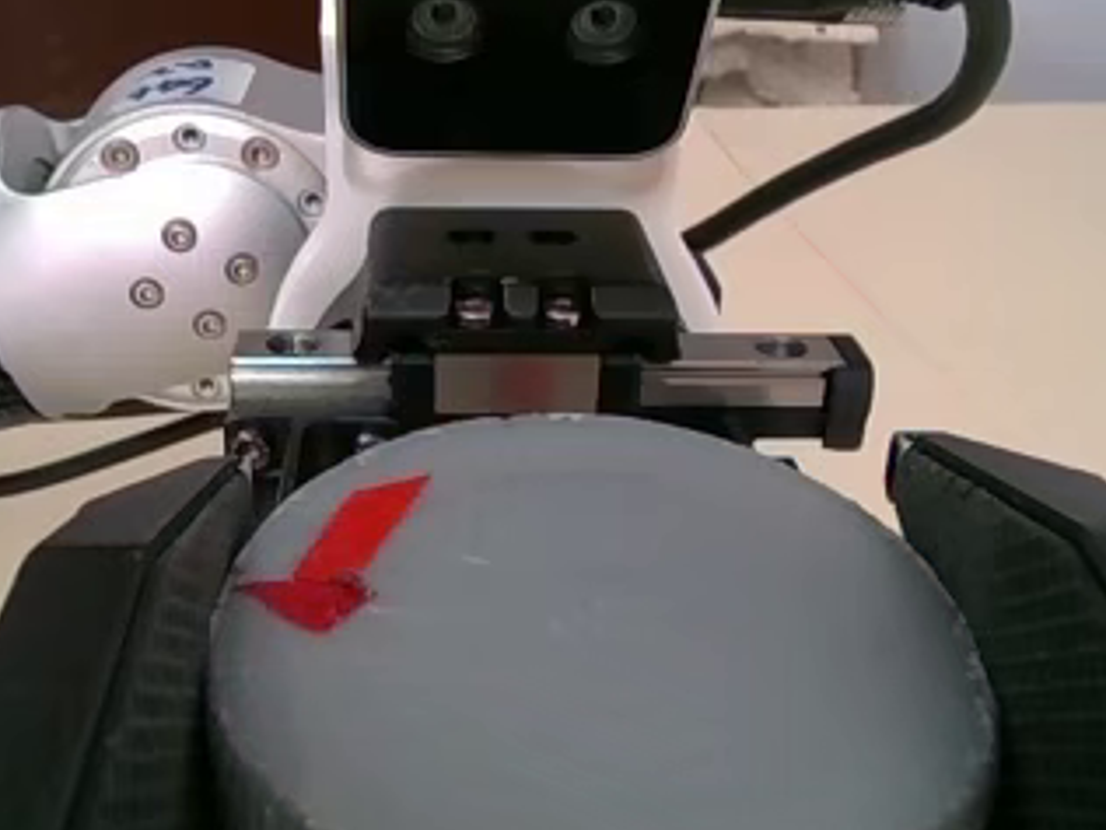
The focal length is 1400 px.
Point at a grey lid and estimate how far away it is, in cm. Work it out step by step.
Pixel: (624, 789)
Opposite edges: (215, 738), (992, 738)
Size in pixels = 992 - 215 = 777 px
Actual size ≈ 4.4 cm
Distance from the camera = focal length * actual size / size in pixels = 1400 * 4.4 / 777 = 7.9 cm
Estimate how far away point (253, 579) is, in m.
0.088
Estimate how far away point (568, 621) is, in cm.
8.5
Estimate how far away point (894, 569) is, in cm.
9.1
